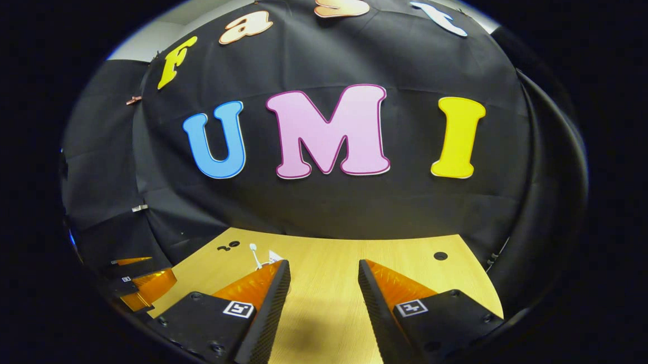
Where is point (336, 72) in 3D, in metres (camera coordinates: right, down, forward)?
(0.037, -0.364, 0.433)

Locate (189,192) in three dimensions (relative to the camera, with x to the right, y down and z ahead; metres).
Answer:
(-0.651, 0.061, 0.688)

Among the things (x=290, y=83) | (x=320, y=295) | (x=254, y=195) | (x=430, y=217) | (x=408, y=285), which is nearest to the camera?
(x=408, y=285)

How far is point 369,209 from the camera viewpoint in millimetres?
587

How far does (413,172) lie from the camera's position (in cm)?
50.9

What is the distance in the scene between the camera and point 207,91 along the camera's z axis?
49.8 centimetres

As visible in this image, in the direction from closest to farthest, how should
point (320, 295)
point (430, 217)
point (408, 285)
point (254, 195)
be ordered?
point (408, 285), point (320, 295), point (430, 217), point (254, 195)

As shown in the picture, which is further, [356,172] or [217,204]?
[217,204]

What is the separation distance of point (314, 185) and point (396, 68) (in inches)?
19.79

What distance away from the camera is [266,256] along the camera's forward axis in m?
0.605

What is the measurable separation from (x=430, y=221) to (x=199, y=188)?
98.2cm

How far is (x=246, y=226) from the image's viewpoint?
79.7 centimetres

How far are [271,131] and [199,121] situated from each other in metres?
0.332

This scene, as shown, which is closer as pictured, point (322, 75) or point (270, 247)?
point (322, 75)

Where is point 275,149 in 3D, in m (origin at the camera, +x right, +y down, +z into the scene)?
(-0.159, -0.119, 0.561)

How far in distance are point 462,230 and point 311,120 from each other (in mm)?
733

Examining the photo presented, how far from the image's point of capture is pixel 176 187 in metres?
0.663

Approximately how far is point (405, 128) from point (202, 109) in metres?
0.731

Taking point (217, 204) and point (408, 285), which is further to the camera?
point (217, 204)

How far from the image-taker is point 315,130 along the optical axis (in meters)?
0.510

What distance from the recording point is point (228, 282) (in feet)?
1.537

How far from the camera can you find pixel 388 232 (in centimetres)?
61.1

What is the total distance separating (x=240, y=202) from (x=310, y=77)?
611mm
